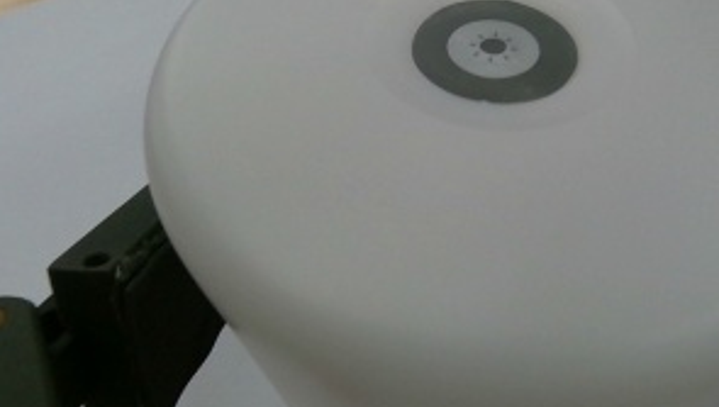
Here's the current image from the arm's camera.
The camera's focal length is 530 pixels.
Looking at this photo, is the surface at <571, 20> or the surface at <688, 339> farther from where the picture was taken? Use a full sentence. Of the surface at <571, 20> and the surface at <688, 339>, the one farther from the camera is the surface at <571, 20>.
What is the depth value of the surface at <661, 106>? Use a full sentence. The distance from the camera to the surface at <661, 106> is 5.5 centimeters.
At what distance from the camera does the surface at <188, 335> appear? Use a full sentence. The camera is separated from the surface at <188, 335> by 8.3 centimeters.
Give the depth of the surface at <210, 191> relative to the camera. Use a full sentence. Seen from the camera, the surface at <210, 191> lies at a depth of 5.3 centimeters.
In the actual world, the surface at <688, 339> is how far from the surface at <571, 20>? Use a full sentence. The Euclidean distance from the surface at <688, 339> to the surface at <571, 20> measures 4.1 centimeters.
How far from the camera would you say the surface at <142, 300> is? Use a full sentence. The surface at <142, 300> lies at roughly 7.2 centimeters from the camera.
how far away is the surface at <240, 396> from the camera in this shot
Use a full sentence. Judging by eye, the surface at <240, 396> is 16.9 centimeters from the camera.
